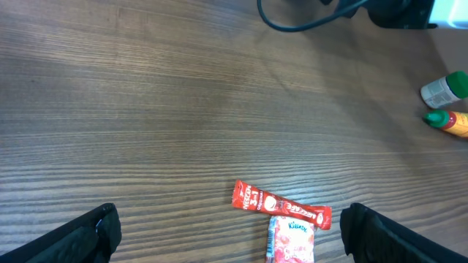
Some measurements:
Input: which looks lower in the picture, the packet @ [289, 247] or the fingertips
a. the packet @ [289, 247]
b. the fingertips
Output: a
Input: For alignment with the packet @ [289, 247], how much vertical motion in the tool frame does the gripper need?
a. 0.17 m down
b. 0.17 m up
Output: a
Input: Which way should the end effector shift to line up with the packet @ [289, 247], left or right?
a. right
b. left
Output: a
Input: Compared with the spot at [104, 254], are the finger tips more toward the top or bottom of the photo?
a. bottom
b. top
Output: b
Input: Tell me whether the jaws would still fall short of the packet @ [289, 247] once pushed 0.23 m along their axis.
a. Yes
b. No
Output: b
